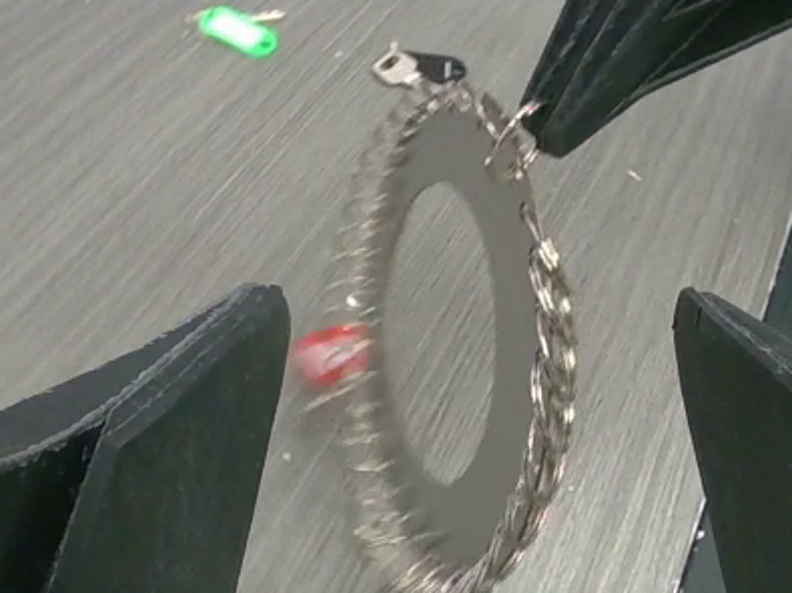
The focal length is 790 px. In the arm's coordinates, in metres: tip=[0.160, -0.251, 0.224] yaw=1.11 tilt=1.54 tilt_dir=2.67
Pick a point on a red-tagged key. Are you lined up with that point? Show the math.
Red-tagged key: pixel (327, 357)
Spot straight below the gripper: (400, 570)
Error right in the image ≈ -0.037 m
Error up in the image ≈ 0.082 m
Image right, in the arm's axes = (cos(yaw), sin(yaw)) = (cos(1.11), sin(1.11)) = (0.445, 0.896)
Image up, in the arm's axes = (-sin(yaw), cos(yaw)) = (-0.896, 0.445)
Move = error right × image right + error up × image up = -0.037 × (0.445, 0.896) + 0.082 × (-0.896, 0.445) = (-0.090, 0.003) m
Goal = tip + move = (0.160, -0.251) + (-0.090, 0.003) = (0.070, -0.248) m
Distance to move = √((-0.090)² + 0.003²) = 0.090 m
Lined up (within 0.02 m)? 0.090 ≥ 0.02, so no
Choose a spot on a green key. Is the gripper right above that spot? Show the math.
Green key: pixel (229, 27)
Spot straight below the gripper: (400, 570)
Error right in the image ≈ -0.120 m
Error up in the image ≈ 0.296 m
Image right, in the arm's axes = (cos(yaw), sin(yaw)) = (cos(1.11), sin(1.11)) = (0.445, 0.896)
Image up, in the arm's axes = (-sin(yaw), cos(yaw)) = (-0.896, 0.445)
Move = error right × image right + error up × image up = -0.120 × (0.445, 0.896) + 0.296 × (-0.896, 0.445) = (-0.319, 0.024) m
Goal = tip + move = (0.160, -0.251) + (-0.319, 0.024) = (-0.159, -0.227) m
Distance to move = √((-0.319)² + 0.024²) = 0.320 m
Lined up (within 0.02 m)? 0.320 ≥ 0.02, so no
